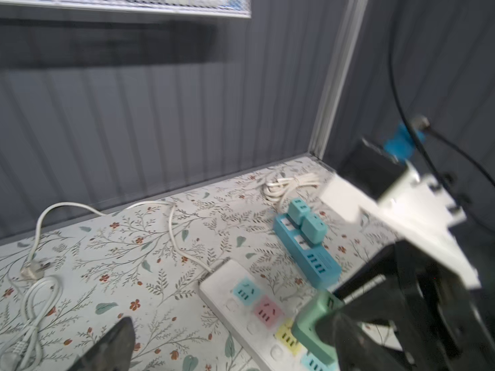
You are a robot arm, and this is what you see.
Input: how much do we shift the wrist sideways to center the fingers on the plug at (315, 319)
[millimetres]
Output: Roughly 69 mm to the right.
Input: Could you work out how far sideways the hand must move to line up with the teal power strip at (308, 243) in millimetres?
Output: Around 146 mm to the right.
Input: How far to go forward till I'm level with the plug at (315, 319) in millimetres?
Output: 63 mm more.
Input: How far is the teal power strip at (308, 243) in front of your fingers, counting only the direction they point in millimetres?
Output: Roughly 288 mm.
